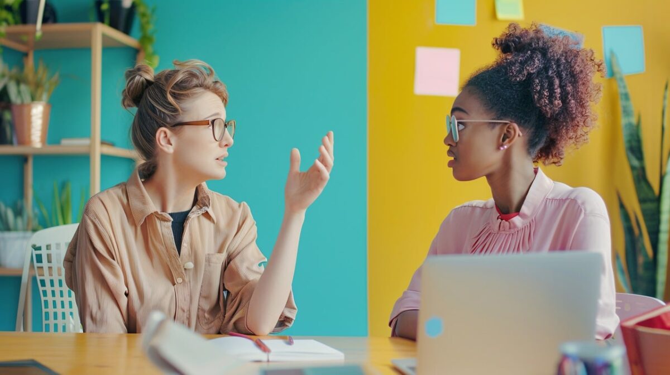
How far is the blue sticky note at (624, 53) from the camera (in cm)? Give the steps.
Edge pixels: (623, 25), (623, 74)
Actual size: about 23.0 cm
Apparent size = 74 - 25 = 49 px
Focal length: about 620 px
Distance from the camera = focal length * actual size / apparent size = 620 * 23.0 / 49 = 291.0 cm
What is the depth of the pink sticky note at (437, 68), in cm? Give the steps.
Edge pixels: (437, 47), (437, 96)
Actual size: about 23.7 cm
Apparent size = 96 - 47 = 49 px
Distance from the camera = focal length * actual size / apparent size = 620 * 23.7 / 49 = 299.9 cm
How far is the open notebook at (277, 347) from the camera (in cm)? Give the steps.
Edge pixels: (219, 348), (343, 353)
Actual size: about 24.9 cm
Apparent size = sqrt((343 - 219)^2 + (353 - 348)^2) = 124 px
Distance from the camera = focal length * actual size / apparent size = 620 * 24.9 / 124 = 124.5 cm
